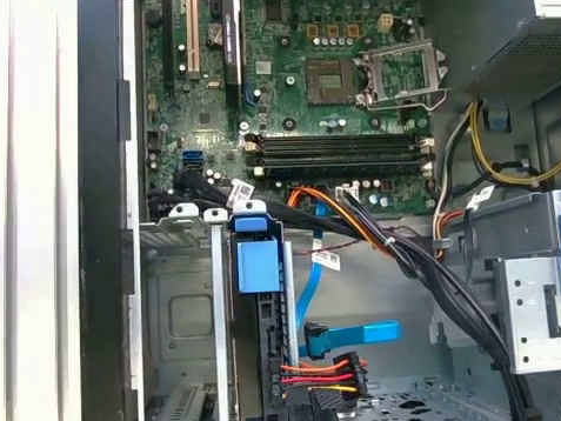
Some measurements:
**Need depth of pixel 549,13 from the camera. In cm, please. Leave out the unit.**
28.1

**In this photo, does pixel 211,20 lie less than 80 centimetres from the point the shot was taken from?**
yep

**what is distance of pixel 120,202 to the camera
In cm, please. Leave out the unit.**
22.3

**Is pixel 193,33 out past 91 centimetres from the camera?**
nope

